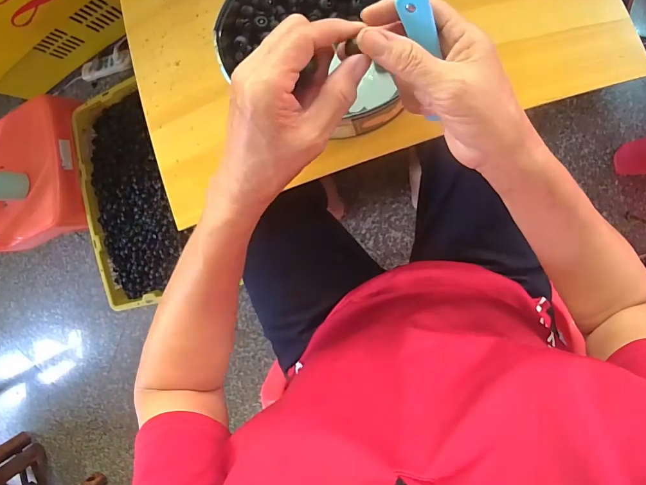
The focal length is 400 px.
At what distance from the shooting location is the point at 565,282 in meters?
0.292

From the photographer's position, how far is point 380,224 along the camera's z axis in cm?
92.0

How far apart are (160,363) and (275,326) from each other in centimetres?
21.4

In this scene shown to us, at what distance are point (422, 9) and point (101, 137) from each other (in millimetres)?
816

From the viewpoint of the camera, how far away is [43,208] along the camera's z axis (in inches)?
27.75

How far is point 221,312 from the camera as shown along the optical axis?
0.317 m

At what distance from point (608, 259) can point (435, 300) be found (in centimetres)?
17.0

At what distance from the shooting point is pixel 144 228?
776 millimetres

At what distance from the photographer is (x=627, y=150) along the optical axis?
0.744 metres

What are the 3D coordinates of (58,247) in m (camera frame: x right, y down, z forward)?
(-0.846, 0.017, 1.061)

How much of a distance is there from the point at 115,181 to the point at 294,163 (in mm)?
697

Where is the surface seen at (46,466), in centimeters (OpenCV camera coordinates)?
(-119.8, 98.2, 120.0)

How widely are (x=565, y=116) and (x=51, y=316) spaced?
5.377ft

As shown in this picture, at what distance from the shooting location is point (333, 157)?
0.383 metres

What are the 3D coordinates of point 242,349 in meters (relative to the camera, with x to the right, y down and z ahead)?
(-0.211, 0.281, 0.997)

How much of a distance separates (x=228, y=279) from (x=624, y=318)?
327 millimetres

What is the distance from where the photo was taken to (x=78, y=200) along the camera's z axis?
747 millimetres

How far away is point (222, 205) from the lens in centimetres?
26.9
